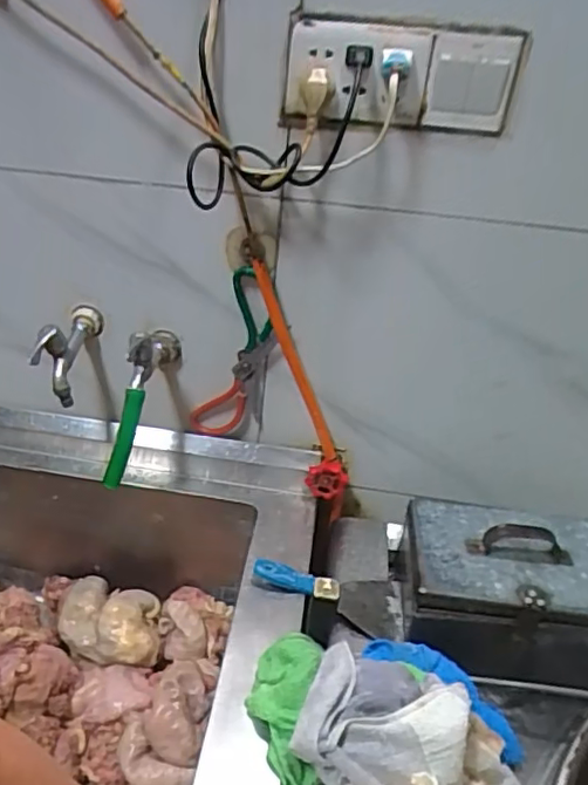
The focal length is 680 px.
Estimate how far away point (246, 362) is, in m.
0.929
